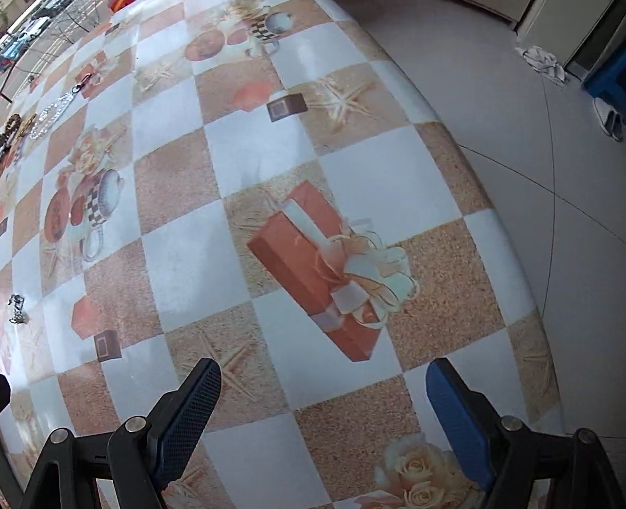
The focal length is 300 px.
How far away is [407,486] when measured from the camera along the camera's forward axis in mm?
146

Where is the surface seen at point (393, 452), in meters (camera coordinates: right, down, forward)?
(0.050, 0.124, 0.154)

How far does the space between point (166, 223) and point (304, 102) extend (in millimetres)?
137

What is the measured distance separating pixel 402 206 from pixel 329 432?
0.150 m

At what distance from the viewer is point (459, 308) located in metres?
0.169

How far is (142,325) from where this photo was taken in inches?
7.37

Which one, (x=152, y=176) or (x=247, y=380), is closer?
(x=247, y=380)

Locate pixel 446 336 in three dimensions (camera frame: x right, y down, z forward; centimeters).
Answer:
(8.2, 4.9, 16.6)

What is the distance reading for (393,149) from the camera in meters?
0.193

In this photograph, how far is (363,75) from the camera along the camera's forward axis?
8.27 inches

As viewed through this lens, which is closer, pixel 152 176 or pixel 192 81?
pixel 152 176

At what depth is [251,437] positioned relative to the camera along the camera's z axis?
0.538 ft

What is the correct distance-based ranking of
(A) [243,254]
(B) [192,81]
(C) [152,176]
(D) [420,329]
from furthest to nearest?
(B) [192,81] → (C) [152,176] → (A) [243,254] → (D) [420,329]

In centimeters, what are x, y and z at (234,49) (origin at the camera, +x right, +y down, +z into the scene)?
(-7.8, -20.3, 23.7)

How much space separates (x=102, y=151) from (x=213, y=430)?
26.9 centimetres

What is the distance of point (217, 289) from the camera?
188 millimetres

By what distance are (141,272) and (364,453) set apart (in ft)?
0.657

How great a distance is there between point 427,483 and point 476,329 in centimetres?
11.1

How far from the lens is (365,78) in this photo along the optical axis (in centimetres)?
20.9

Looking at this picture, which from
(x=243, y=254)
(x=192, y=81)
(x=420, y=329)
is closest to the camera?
(x=420, y=329)

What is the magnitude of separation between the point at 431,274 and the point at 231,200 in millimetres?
141

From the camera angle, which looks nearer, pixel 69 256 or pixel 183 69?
pixel 69 256

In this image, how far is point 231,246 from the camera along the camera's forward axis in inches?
7.59
